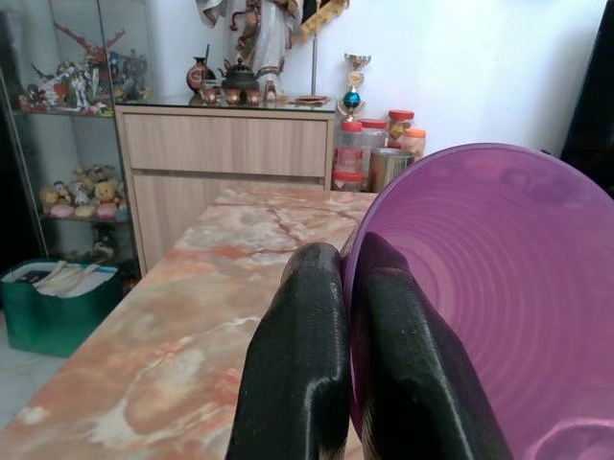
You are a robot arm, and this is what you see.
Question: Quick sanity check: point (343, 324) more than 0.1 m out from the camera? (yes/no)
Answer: No

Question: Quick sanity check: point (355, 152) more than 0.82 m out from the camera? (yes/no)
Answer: Yes

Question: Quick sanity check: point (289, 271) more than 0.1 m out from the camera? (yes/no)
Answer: No

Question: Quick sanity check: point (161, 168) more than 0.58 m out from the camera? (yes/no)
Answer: Yes

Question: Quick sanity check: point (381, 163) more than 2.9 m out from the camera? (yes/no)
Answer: No

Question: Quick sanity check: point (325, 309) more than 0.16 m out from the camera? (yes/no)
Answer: No

